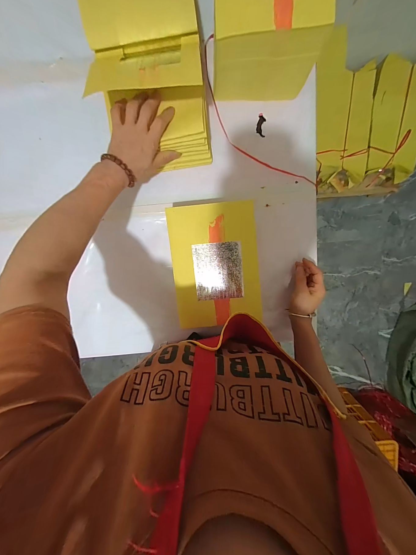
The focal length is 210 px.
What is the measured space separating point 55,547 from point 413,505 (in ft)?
0.85

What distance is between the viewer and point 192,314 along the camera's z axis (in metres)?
0.40

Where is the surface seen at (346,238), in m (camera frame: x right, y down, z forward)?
(0.901, -0.261, 1.368)

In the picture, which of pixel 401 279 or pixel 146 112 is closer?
pixel 146 112

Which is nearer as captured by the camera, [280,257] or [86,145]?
[280,257]

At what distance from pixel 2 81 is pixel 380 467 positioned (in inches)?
33.56

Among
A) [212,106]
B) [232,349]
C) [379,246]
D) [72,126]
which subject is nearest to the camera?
[232,349]

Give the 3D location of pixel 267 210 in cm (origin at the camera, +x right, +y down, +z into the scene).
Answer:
(12.6, -14.3, 44.0)

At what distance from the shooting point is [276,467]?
0.17 m

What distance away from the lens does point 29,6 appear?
40.7cm

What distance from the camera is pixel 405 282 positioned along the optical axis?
1.41 metres

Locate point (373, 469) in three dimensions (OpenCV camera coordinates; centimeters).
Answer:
(13.7, 15.9, 17.9)

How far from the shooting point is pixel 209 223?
1.231ft

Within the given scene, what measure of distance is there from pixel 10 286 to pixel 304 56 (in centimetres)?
50.5

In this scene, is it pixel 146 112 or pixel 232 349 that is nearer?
pixel 232 349

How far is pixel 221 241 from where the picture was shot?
0.38 m

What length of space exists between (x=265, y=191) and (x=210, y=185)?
0.11 meters

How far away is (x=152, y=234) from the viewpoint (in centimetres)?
45.1

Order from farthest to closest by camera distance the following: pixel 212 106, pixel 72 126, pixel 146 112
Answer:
pixel 72 126
pixel 212 106
pixel 146 112

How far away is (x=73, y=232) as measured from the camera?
0.26 metres

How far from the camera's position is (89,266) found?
44.5 centimetres

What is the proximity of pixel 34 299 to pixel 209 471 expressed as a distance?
0.23 meters

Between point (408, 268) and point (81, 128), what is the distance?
1.89 metres
